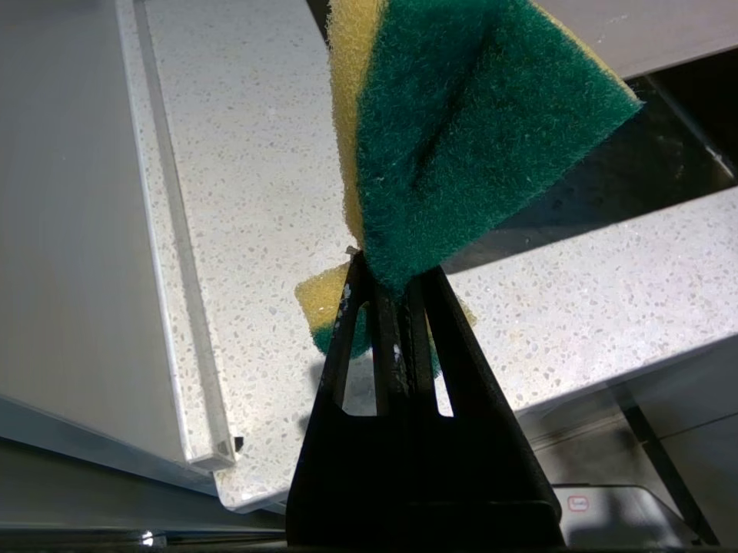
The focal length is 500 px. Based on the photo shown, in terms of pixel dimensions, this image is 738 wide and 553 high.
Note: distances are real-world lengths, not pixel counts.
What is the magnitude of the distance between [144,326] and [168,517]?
10.7 centimetres

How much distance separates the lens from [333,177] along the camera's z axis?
39.1 centimetres

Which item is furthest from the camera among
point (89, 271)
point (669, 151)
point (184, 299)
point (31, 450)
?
point (669, 151)

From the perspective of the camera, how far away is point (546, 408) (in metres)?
0.320

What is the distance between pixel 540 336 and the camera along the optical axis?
1.093 feet

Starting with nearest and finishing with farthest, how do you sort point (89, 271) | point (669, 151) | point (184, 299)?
point (89, 271)
point (184, 299)
point (669, 151)

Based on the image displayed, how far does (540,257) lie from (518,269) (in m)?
0.020

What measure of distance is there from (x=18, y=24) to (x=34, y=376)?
18.4 centimetres

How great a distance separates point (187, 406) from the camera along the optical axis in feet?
0.925

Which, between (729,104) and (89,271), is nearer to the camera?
(89,271)

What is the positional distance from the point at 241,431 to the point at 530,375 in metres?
0.186

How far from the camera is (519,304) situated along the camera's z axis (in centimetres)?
34.4

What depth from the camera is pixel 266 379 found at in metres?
0.320

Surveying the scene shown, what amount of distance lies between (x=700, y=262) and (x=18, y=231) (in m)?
0.407

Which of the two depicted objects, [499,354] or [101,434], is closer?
[101,434]

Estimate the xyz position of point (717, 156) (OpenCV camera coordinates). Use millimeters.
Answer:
(282, -97, 414)

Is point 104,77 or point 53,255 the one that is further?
point 104,77

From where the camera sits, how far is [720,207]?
38.0 cm

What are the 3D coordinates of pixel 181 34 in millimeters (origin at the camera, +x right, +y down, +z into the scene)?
(-187, -240, 487)

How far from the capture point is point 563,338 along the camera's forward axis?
333 mm

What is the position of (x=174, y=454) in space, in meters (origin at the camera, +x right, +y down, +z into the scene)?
(-0.102, 0.094, 0.256)

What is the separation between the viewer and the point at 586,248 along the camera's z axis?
365 mm

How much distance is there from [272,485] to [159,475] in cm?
6.6
